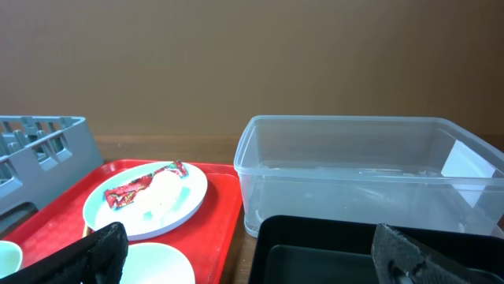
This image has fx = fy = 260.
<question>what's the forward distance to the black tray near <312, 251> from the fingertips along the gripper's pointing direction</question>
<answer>About 155 millimetres along the axis.</answer>
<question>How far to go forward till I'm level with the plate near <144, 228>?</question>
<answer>Approx. 197 millimetres.</answer>
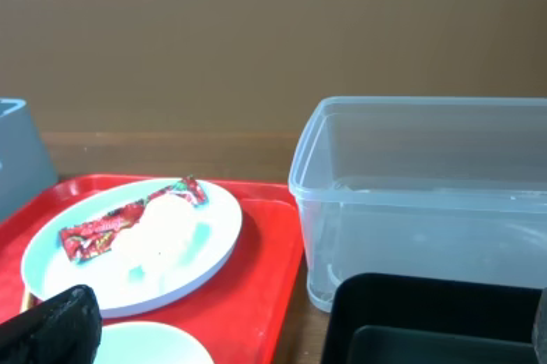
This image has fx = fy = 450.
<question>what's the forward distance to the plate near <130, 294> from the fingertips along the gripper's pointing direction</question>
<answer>About 198 millimetres along the axis.</answer>
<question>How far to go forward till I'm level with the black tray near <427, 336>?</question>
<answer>Approx. 155 millimetres.</answer>
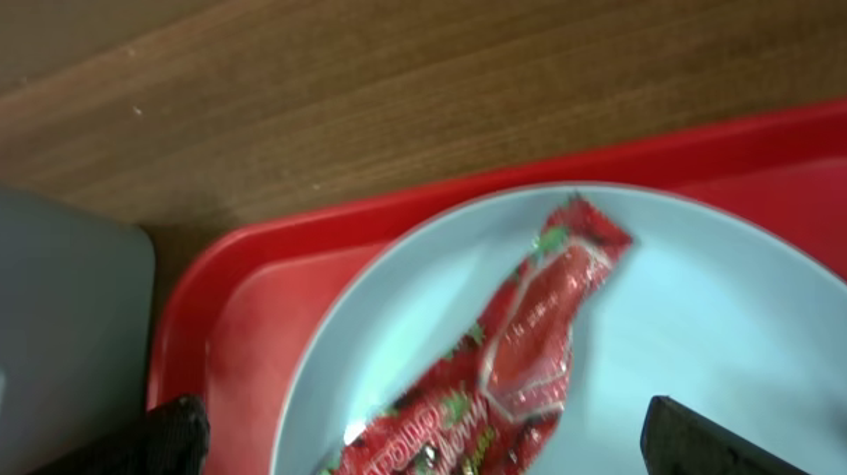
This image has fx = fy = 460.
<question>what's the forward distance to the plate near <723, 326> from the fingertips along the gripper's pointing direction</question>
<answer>About 42 millimetres along the axis.</answer>
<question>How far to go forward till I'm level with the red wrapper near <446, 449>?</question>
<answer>Approx. 30 millimetres.</answer>
